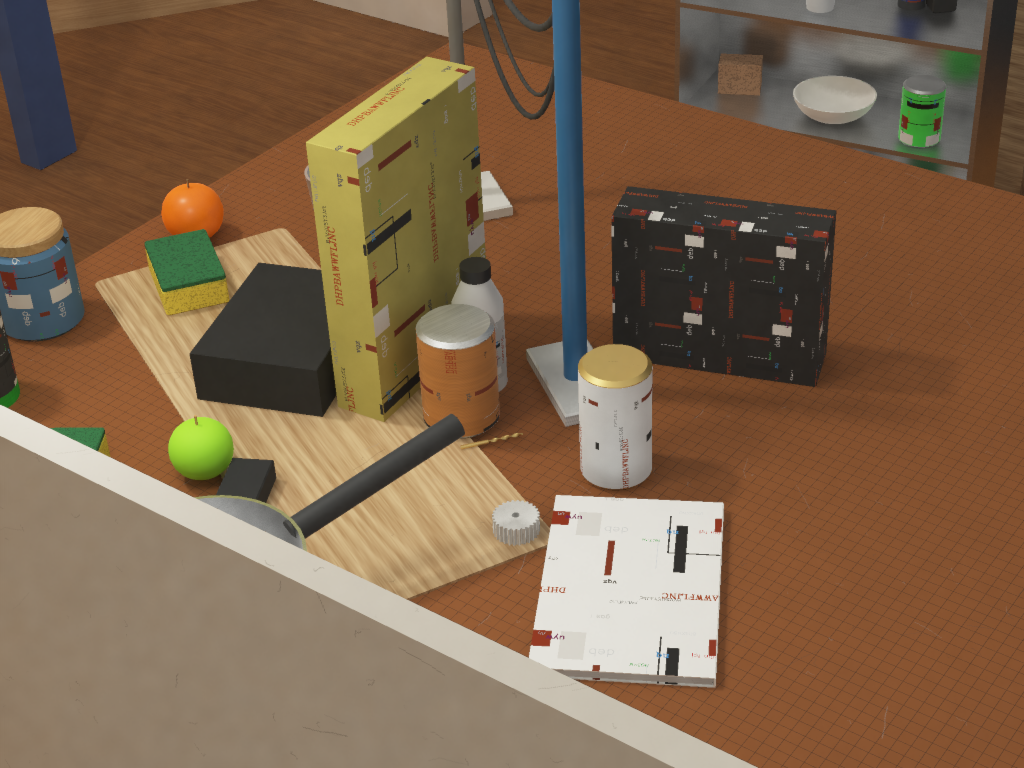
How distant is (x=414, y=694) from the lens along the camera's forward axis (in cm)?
87.1

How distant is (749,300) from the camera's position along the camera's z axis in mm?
1711

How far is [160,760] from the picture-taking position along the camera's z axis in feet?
3.54

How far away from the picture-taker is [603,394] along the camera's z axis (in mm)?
1562

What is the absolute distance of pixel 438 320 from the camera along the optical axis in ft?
5.46

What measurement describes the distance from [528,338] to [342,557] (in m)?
0.38

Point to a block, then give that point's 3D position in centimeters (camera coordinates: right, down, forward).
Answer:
(249, 479), at (-23.9, 8.7, 162.1)

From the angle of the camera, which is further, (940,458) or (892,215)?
(892,215)

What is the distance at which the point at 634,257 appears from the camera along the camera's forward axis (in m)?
1.72

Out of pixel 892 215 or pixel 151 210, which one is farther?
pixel 151 210

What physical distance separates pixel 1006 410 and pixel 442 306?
547 mm

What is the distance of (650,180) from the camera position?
2.10 meters

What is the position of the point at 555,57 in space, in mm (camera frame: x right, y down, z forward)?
(38, -285, 1553)

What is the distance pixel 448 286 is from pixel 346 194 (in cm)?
20.6

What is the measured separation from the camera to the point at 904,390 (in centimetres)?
173.5

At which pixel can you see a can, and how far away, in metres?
[458,367], 1.644 metres

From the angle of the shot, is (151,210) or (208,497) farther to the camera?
(151,210)

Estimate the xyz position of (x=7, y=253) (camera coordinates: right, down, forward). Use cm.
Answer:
(-51.2, -13.2, 180.7)

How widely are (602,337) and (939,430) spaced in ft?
1.17
